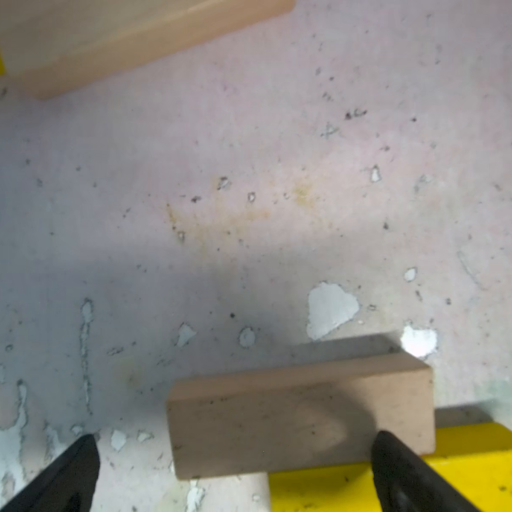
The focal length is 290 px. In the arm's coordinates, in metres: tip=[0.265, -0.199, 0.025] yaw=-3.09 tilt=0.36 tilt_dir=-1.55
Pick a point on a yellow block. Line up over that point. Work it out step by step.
Yellow block: at (477, 457)
Spot straight below the gripper: (234, 432)
Error right in the picture: about 0.083 m
Error up in the picture: about -0.008 m
Picture right, in the arm's axes = (cos(yaw), sin(yaw)) = (cos(-3.09), sin(-3.09)) = (-0.999, -0.052)
Picture up, in the arm's axes = (-sin(yaw), cos(yaw)) = (0.052, -0.999)
Move = error right * picture right + error up * picture up = 0.083 * (-0.999, -0.052) + (-0.008) * (0.052, -0.999) = (-0.083, 0.004) m
Target = tip + move = (0.265, -0.199) + (-0.083, 0.004) = (0.182, -0.195) m
Distance to move = sqrt((-0.083)^2 + 0.004^2) = 0.083 m
Lined up to begin with (within 0.02 m)? 0.083 >= 0.02, so no
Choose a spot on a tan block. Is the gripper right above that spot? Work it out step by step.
Tan block: at (295, 412)
Spot straight below the gripper: (234, 432)
Error right in the picture: about 0.020 m
Error up in the picture: about 0.007 m
Picture right, in the arm's axes = (cos(yaw), sin(yaw)) = (cos(-3.09), sin(-3.09)) = (-0.999, -0.052)
Picture up, in the arm's axes = (-sin(yaw), cos(yaw)) = (0.052, -0.999)
Move = error right * picture right + error up * picture up = 0.020 * (-0.999, -0.052) + 0.007 * (0.052, -0.999) = (-0.020, -0.008) m
Target = tip + move = (0.265, -0.199) + (-0.020, -0.008) = (0.245, -0.207) m
Distance to move = sqrt((-0.020)^2 + (-0.008)^2) = 0.022 m
Lined up (within 0.02 m)? 0.022 >= 0.02, so no
